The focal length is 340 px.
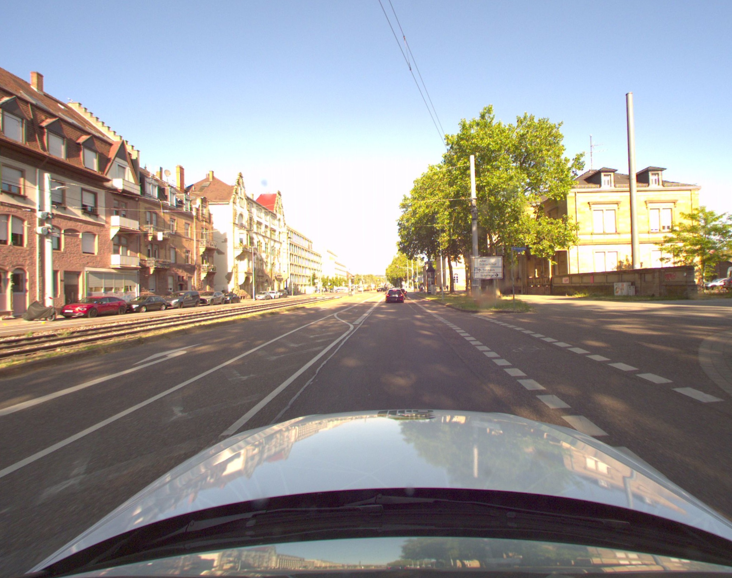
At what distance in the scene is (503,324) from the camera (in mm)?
11411

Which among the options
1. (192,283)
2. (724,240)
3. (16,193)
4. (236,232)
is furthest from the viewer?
(236,232)

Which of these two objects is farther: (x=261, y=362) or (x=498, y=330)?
(x=498, y=330)

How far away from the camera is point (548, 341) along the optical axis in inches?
309

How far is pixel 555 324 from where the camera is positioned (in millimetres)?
10517

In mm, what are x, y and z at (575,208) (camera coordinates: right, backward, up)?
(18976, -29072, 7219)

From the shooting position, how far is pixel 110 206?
3447 cm

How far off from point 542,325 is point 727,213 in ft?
73.6

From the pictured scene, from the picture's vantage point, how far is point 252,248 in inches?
2311

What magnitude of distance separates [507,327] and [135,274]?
3861cm

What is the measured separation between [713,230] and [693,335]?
21.7m

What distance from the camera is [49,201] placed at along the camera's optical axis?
2506 centimetres

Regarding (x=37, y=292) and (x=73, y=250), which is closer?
(x=37, y=292)

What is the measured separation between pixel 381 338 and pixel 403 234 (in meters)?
36.6

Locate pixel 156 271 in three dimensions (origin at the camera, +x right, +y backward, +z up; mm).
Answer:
(-22774, -40467, 1906)

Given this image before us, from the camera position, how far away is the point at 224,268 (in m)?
58.3

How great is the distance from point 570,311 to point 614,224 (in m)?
21.6

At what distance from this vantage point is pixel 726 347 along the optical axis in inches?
225

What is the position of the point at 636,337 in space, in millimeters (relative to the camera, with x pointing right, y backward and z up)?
(6299, -7373, -1111)

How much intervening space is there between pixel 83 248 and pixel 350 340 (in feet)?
108

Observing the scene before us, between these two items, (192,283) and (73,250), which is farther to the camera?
(192,283)

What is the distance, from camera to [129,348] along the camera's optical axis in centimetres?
928

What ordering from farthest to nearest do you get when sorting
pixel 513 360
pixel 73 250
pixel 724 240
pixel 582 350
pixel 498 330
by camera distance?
pixel 73 250, pixel 724 240, pixel 498 330, pixel 582 350, pixel 513 360
